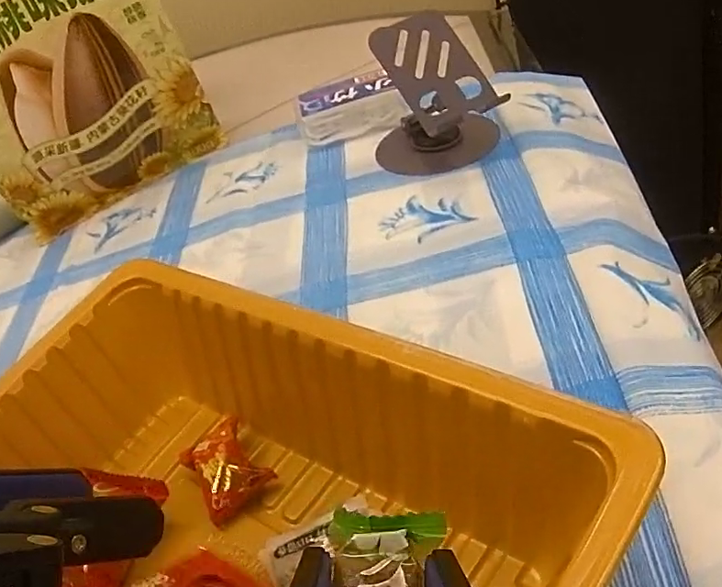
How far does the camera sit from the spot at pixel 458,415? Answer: About 0.219 m.
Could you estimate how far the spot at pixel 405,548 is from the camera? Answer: Estimated at 0.129 m.
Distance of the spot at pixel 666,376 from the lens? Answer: Somewhere near 0.271 m.
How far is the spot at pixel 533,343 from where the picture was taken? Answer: About 0.307 m.
